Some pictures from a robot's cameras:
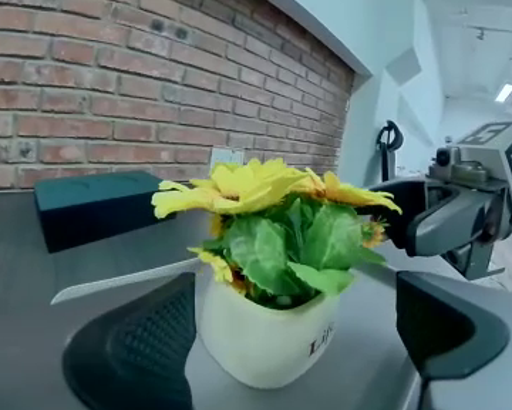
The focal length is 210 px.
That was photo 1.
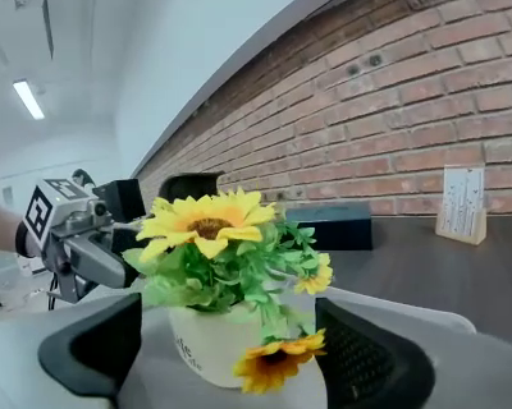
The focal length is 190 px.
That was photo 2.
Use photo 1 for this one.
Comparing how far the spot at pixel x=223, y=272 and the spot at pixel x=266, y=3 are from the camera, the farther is the spot at pixel x=266, y=3.
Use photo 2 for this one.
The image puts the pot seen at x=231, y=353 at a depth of 12.0 centimeters.
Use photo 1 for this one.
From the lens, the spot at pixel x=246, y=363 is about 14.7 centimeters away.
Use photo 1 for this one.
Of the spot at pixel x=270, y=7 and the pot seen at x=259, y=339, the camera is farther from the spot at pixel x=270, y=7.
